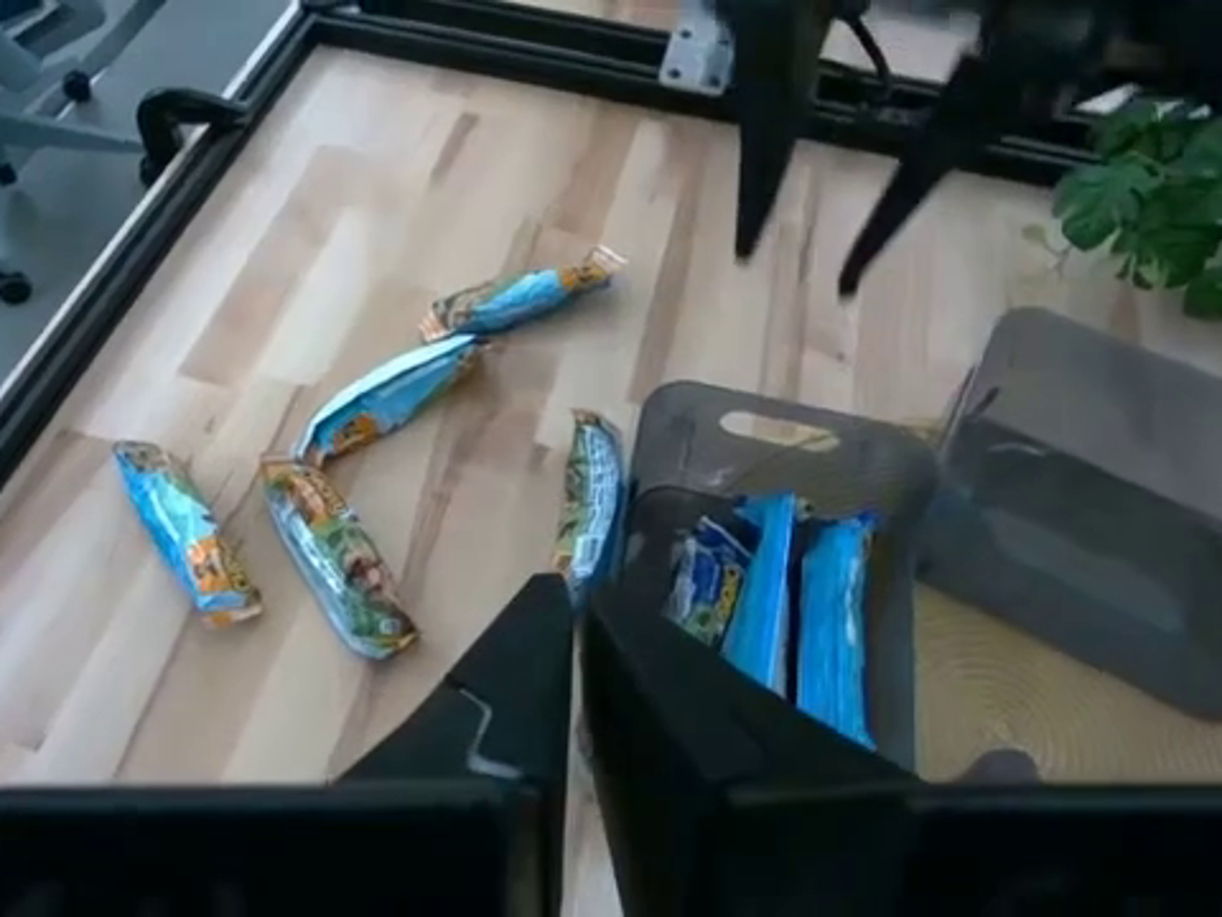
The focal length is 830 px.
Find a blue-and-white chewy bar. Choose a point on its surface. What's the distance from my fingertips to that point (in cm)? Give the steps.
Where the fingertips would meet: pixel (575, 610), depth ≈ 11.0 cm
Blue-and-white chewy bar: pixel (833, 561), depth ≈ 40.1 cm
Ahead = object depth − fingertip depth = 40.1 − 11.0 = 29.1 cm
Right of the fingertips ≈ 15.3 cm
Down from the fingertips ≈ 2.7 cm
Total distance = √(ahead² + right² + down²) = √(29.1² + 15.3² + 2.7²) = 33.0 cm
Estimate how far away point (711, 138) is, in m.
0.615
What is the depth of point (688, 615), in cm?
38.8
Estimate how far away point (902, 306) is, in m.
0.532
